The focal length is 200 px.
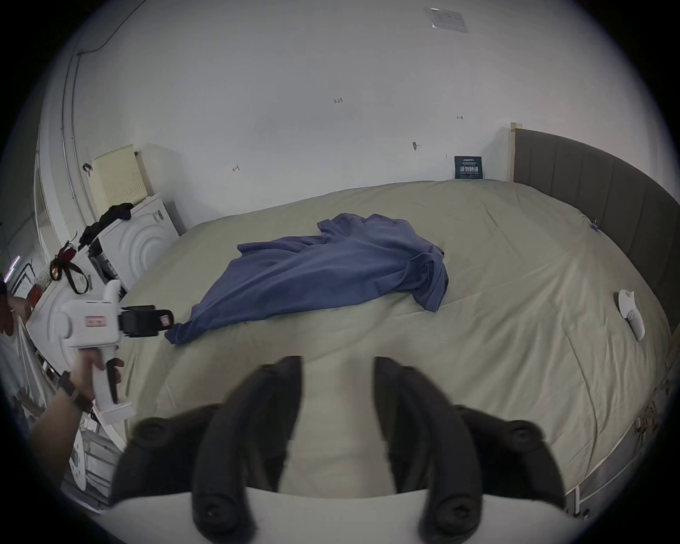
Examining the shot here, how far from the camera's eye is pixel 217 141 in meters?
0.853

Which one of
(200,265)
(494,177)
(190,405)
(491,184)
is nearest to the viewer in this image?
(190,405)

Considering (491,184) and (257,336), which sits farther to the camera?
(491,184)

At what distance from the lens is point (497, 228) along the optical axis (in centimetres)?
42.2

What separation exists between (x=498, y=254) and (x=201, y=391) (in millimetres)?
625

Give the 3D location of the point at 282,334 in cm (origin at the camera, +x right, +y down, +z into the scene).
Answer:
(-9.4, 10.2, 31.3)

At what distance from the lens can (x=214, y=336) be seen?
1.079 ft

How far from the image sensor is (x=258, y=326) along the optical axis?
0.336 m

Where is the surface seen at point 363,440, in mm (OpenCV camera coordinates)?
(26, 184, 170)

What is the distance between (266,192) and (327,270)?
919mm

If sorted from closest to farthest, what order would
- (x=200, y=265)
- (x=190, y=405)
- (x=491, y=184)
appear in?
(x=190, y=405)
(x=200, y=265)
(x=491, y=184)

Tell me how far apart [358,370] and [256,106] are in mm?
1193

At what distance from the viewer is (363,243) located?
37.9 centimetres

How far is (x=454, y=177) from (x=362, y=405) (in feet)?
3.738

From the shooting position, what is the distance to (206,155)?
0.899 metres

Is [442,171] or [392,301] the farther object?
[442,171]

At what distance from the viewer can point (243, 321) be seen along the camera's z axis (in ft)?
1.147

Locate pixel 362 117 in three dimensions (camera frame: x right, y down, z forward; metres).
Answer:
(0.108, -0.743, 0.779)

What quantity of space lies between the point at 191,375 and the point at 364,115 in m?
1.132

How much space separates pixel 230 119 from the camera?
77.7 centimetres

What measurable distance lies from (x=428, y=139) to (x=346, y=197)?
0.538 m

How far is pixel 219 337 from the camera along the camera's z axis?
326 millimetres

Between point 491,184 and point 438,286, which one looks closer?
point 438,286
